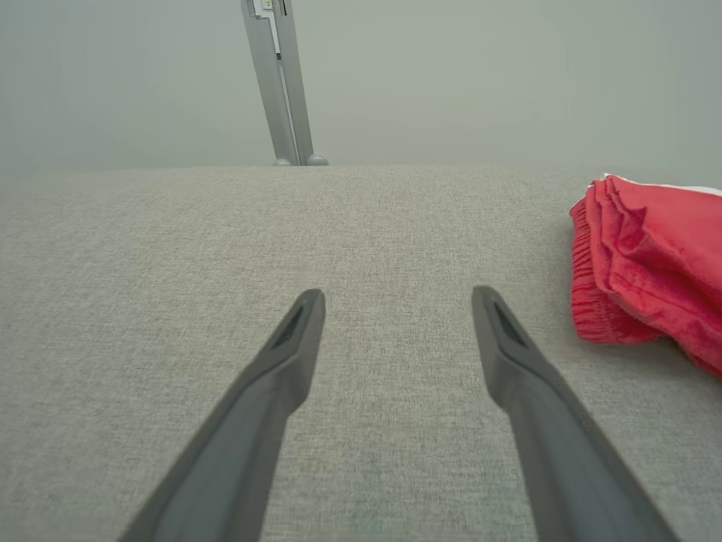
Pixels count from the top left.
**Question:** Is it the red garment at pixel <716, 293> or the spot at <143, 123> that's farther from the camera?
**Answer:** the spot at <143, 123>

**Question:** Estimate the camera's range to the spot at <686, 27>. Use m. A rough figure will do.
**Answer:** approximately 0.51 m

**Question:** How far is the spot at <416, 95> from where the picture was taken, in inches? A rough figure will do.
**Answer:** approximately 25 in

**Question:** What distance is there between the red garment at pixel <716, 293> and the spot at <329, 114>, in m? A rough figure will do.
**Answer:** approximately 0.63 m

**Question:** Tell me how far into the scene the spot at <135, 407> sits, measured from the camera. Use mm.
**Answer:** approximately 178 mm

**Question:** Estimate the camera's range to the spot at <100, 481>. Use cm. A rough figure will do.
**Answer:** approximately 16 cm

